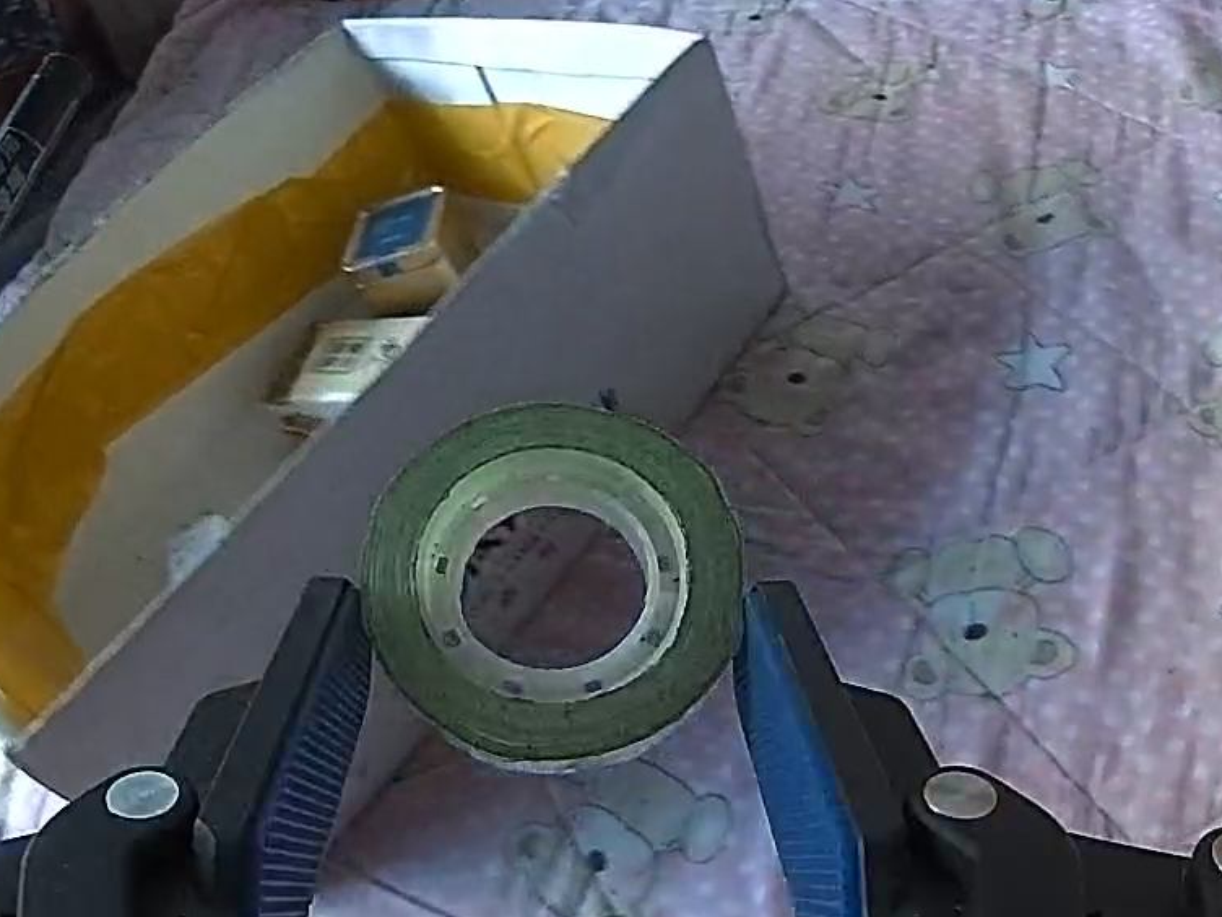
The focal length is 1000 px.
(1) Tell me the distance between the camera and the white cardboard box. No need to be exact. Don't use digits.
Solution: Thirty-two centimetres.
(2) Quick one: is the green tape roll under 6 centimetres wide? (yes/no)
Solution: Yes.
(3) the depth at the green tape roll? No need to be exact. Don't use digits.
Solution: Thirteen centimetres.
